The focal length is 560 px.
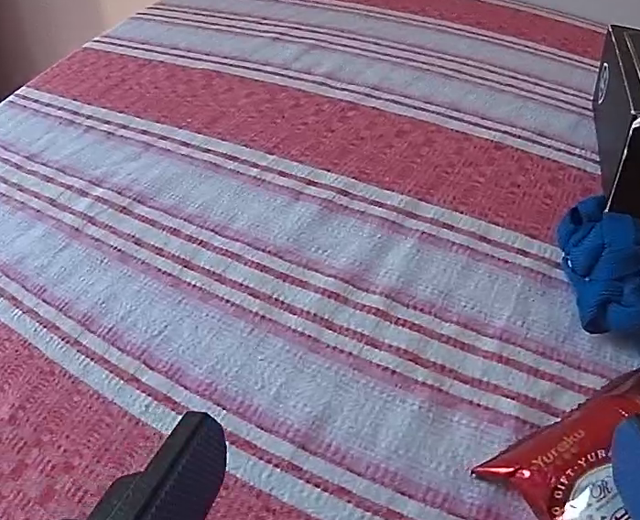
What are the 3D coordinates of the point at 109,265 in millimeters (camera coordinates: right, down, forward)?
(-77, 2, 195)

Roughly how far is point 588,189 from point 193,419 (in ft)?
0.581

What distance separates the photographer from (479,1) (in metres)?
0.353

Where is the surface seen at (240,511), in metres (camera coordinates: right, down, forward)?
(-0.022, 0.063, 0.132)

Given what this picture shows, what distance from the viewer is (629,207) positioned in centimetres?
18.8

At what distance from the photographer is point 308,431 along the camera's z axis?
0.146 m

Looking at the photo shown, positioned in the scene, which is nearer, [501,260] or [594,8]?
[501,260]

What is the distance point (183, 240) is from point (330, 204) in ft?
0.182

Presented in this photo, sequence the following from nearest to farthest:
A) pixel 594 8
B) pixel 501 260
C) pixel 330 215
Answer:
pixel 501 260 → pixel 330 215 → pixel 594 8

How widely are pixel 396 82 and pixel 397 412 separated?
0.589 ft

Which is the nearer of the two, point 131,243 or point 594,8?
point 131,243

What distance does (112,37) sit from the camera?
34.2cm

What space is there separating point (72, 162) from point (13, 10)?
590mm

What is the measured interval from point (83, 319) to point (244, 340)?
0.193 feet

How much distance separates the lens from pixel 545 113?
0.247 m

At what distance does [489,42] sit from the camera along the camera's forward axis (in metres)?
0.304

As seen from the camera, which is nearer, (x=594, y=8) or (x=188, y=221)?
(x=188, y=221)

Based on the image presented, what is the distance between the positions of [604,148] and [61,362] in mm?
221

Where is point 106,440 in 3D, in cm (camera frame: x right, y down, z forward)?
(-6.3, 5.1, 14.8)

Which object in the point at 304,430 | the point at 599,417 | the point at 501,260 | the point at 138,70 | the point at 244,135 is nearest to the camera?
the point at 599,417

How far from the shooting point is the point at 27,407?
0.511ft

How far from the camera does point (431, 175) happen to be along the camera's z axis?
0.218 metres

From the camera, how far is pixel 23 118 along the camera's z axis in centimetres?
27.9
